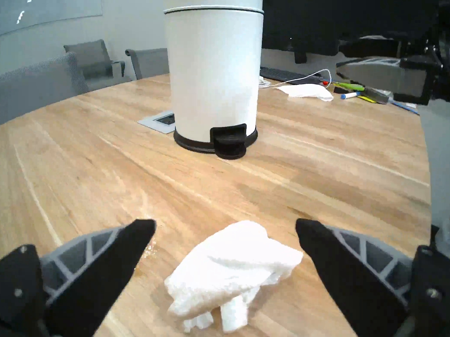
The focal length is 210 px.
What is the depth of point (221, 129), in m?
0.370
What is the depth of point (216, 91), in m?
0.335
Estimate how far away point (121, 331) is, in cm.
15.0
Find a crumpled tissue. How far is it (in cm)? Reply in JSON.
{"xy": [231, 274], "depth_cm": 15.4}
